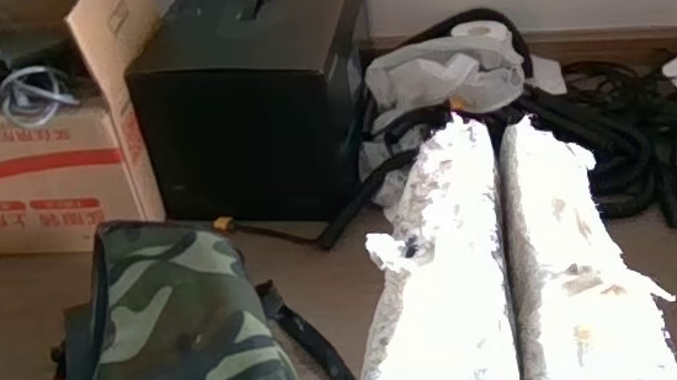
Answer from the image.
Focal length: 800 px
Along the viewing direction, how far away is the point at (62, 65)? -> Approx. 107.1 cm
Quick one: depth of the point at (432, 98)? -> Approx. 117.5 cm
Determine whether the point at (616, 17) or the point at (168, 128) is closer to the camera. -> The point at (168, 128)
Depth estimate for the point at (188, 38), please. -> Approx. 107.0 cm
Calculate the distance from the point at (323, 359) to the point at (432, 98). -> Approx. 43.8 cm
